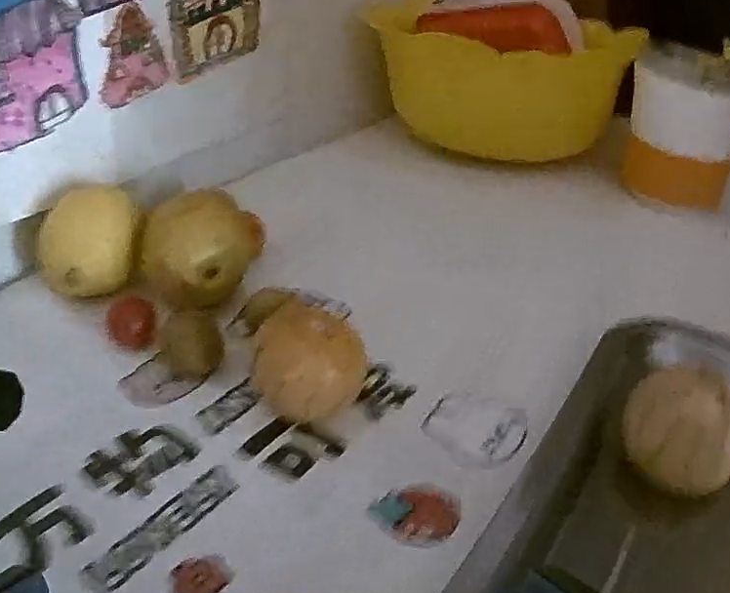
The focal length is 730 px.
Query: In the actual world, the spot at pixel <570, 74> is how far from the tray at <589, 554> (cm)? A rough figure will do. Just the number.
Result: 33
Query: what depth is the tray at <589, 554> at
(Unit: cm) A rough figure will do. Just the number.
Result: 23
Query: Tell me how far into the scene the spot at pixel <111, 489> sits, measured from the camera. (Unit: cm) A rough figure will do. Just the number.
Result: 25
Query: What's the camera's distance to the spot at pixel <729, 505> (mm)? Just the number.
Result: 251
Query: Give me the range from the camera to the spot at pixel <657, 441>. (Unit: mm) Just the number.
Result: 248
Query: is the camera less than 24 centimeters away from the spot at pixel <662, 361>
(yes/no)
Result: No
